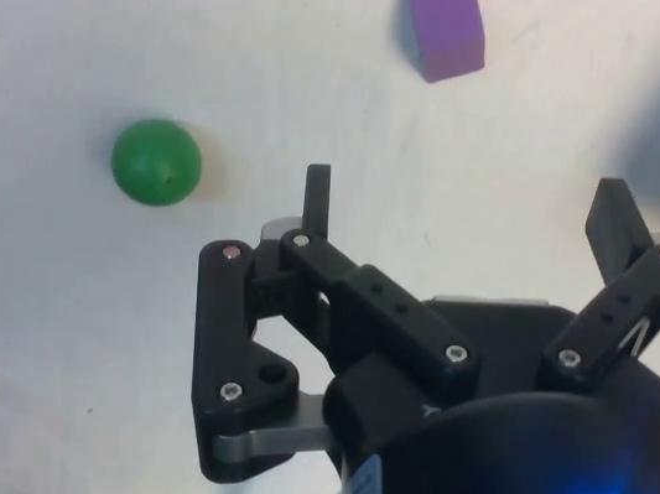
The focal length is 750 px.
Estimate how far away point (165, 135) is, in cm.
37.2
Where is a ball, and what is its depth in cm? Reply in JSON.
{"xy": [155, 161], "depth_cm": 36.7}
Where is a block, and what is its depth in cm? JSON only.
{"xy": [446, 31], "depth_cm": 33.4}
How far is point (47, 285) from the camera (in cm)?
47.0
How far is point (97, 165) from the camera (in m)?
0.413
